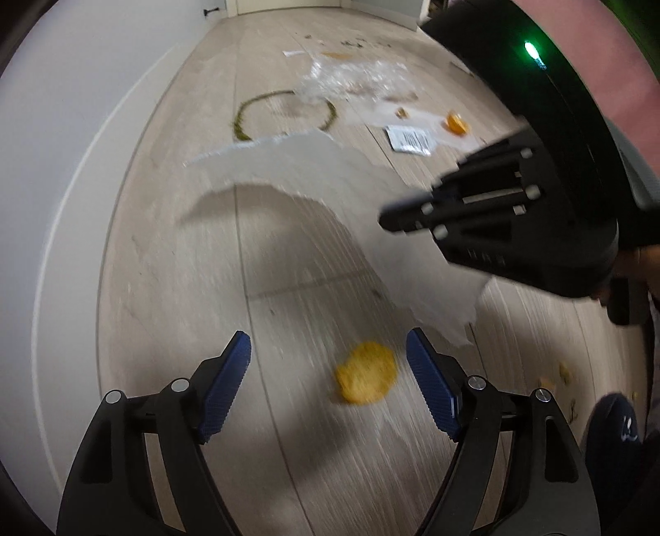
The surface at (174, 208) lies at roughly 22.0 centimetres from the camera.
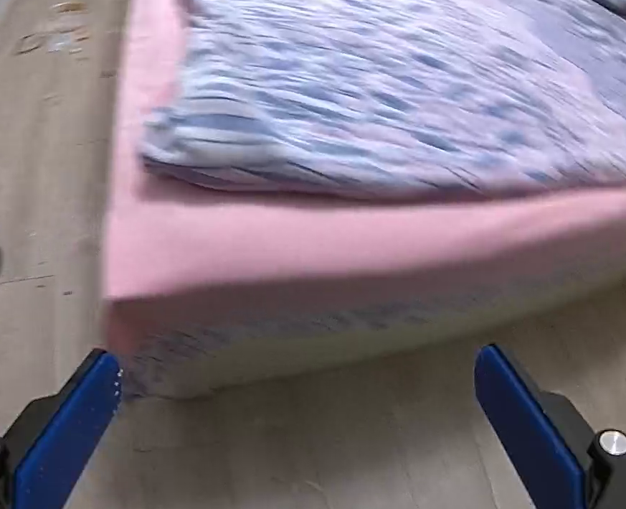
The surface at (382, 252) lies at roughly 43.2 centimetres from the camera.
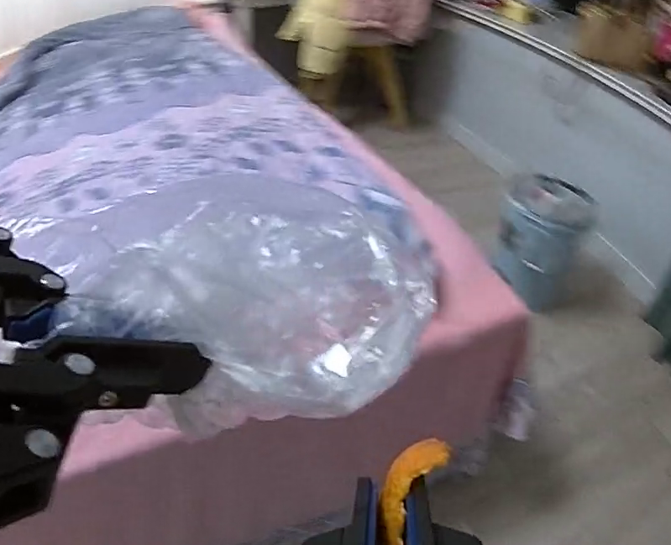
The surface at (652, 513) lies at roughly 89.2 centimetres from the camera.
